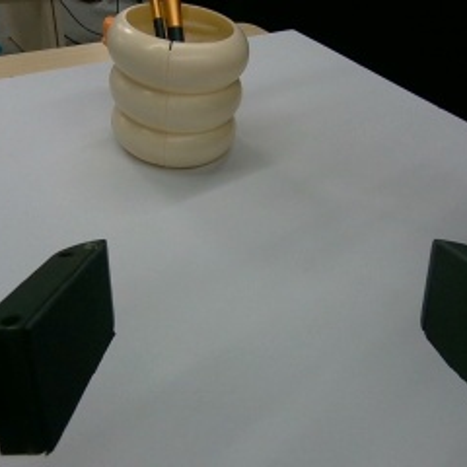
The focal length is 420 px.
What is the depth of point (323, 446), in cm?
20.5
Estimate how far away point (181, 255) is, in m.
0.279
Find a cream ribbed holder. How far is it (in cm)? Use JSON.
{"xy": [174, 78], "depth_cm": 28.4}
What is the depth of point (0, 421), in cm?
6.6
